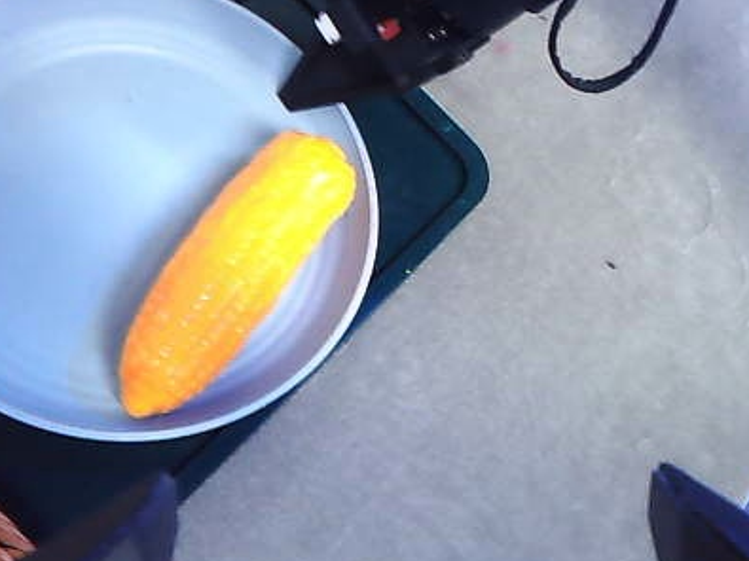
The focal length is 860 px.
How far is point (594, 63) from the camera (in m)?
0.50
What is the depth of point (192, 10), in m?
0.39
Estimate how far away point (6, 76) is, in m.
0.37
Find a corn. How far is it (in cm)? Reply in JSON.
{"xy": [237, 268], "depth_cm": 34.0}
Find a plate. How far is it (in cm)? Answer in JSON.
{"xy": [23, 190], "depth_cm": 36.5}
